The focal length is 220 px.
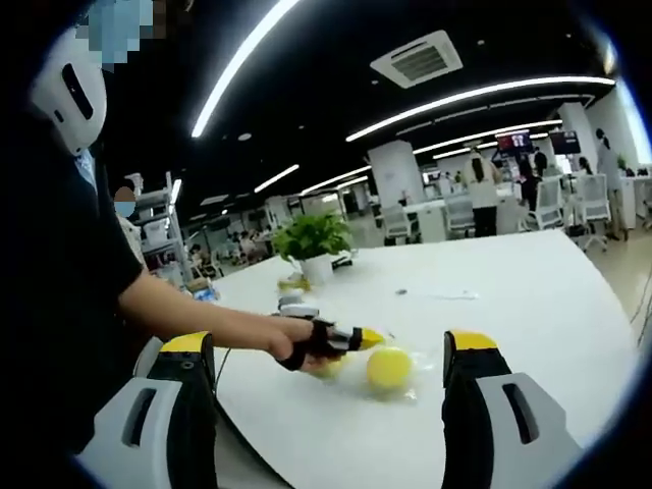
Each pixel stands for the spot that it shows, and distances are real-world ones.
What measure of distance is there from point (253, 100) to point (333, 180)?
11.902 ft

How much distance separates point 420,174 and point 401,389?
6.181 m

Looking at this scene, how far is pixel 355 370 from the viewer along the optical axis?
1.230ft

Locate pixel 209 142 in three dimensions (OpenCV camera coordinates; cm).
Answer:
(-200.5, -167.7, 295.8)

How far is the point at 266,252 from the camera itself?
17.111 ft

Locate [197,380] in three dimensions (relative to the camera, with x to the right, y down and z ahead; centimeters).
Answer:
(-5.3, 5.6, 6.1)

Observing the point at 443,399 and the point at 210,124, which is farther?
the point at 210,124

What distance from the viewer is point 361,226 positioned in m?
5.653

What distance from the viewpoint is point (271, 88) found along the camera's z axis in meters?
2.200

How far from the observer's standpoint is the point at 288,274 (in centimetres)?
132.3

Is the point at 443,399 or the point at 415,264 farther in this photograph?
the point at 415,264

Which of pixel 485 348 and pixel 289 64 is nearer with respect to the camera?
pixel 485 348

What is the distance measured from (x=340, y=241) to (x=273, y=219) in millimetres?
4865

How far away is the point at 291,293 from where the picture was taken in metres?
0.376

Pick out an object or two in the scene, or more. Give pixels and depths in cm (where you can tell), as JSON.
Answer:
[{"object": "yellow block", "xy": [388, 368], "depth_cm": 30.4}, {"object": "white table", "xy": [509, 296], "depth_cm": 39.1}, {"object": "clear wrap", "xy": [413, 380]}]

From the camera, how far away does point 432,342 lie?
378 mm

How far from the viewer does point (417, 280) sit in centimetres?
71.3

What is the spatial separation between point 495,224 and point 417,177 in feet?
11.913
